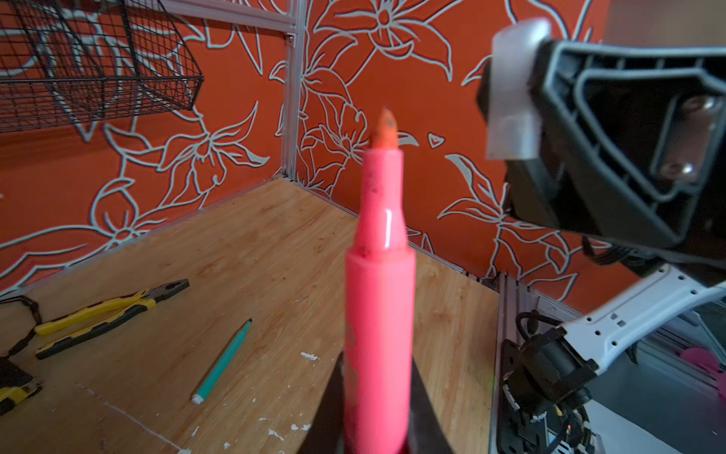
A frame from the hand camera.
Is the distance from the camera to the surface at (147, 121) greater than the distance to the pink-red pen seen at (379, 307)? Yes or no?
yes
Between the surface at (658, 246) and the yellow-and-black pliers seen at (105, 306), which is further from where the shot was taken?
My answer is the yellow-and-black pliers seen at (105, 306).
Tell me if the surface at (529, 29) is farther away than the surface at (83, 176). Yes or no?
no
Not the pixel distance, the real one: how far is the yellow-and-black pliers seen at (105, 306) from the pink-red pen seen at (379, 307) in inches?
That's roughly 21.1 inches.
How much larger is the depth of the surface at (550, 376) than that of the surface at (341, 400) in inches?
About 11.0 inches further away.
